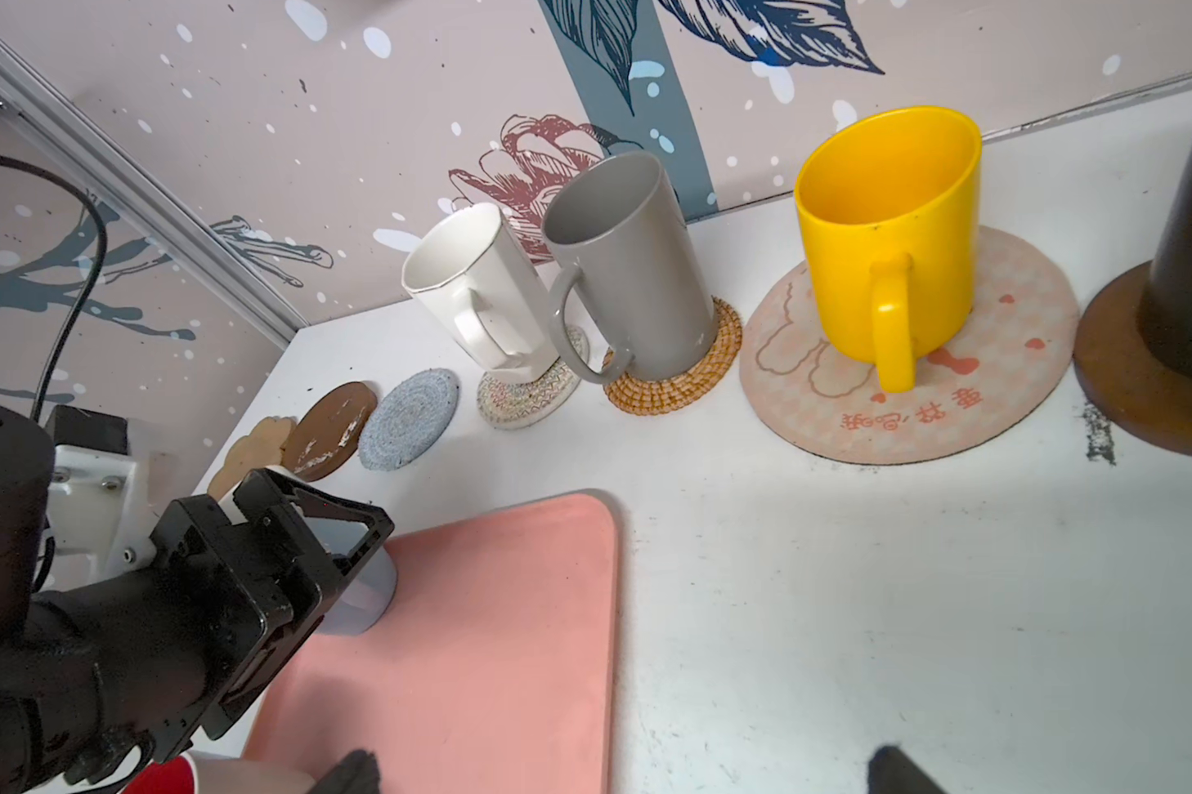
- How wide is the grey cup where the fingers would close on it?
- Approximately 9.1 centimetres.
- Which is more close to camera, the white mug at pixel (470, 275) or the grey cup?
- The grey cup.
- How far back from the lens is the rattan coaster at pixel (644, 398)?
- Approximately 38.6 centimetres.
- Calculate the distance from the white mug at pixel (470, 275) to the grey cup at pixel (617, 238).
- Approximately 11.3 centimetres.
